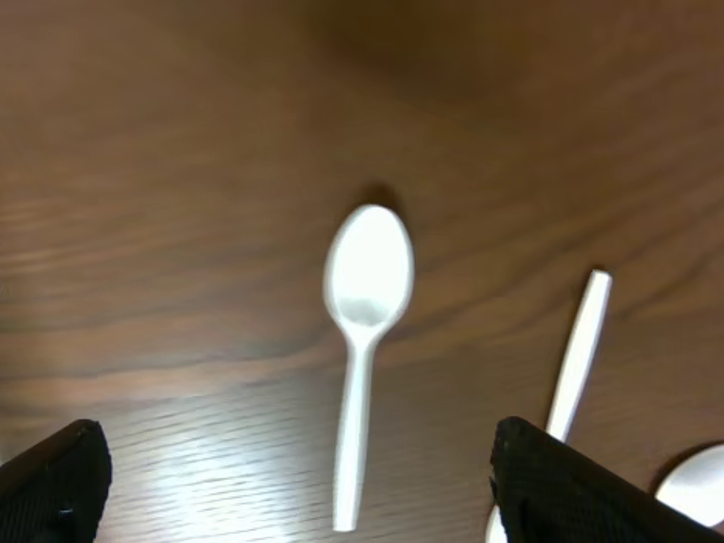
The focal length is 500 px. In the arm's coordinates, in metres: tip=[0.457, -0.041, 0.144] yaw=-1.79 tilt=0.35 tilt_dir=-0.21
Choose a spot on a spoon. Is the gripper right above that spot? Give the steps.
Spoon: pixel (368, 262)
Going straight down, the gripper lands at: (293, 323)
Error right in the image ≈ 0.035 m
Error up in the image ≈ 0.031 m
Image right, in the arm's axes = (cos(yaw), sin(yaw)) = (cos(-1.79), sin(-1.79)) = (-0.217, -0.976)
Image up, in the arm's axes = (-sin(yaw), cos(yaw)) = (0.976, -0.217)
Move = error right × image right + error up × image up = 0.035 × (-0.217, -0.976) + 0.031 × (0.976, -0.217) = (0.023, -0.041) m
New position = tip + move = (0.457, -0.041) + (0.023, -0.041) = (0.480, -0.082) m
Distance to move = √(0.023² + (-0.041)²) = 0.047 m
Lined up (within 0.02 m)? 0.047 ≥ 0.02, so no
